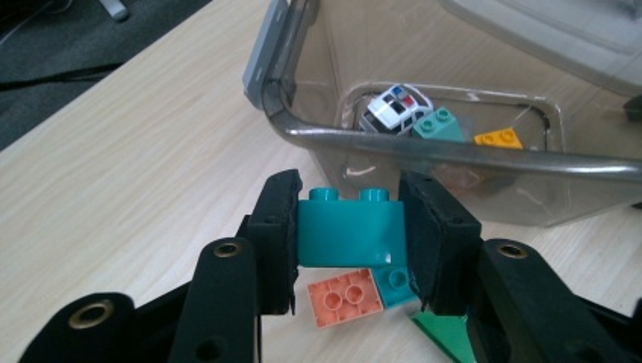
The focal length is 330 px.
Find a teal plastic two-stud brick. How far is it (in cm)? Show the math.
Location: (349, 230)
Edge pixels: (351, 200), (351, 266)
Apparent size = 266 - 200 = 66 px
Actual size: about 2.0 cm
Depth = focal length * actual size / apparent size = 330 * 2.0 / 66 = 10.0 cm
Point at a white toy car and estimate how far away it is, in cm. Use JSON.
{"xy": [394, 109], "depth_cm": 26.9}
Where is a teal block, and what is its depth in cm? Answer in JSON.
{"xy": [439, 126], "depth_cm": 26.1}
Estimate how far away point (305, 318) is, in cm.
24.7
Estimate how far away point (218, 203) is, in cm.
29.5
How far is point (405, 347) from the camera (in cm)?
23.1
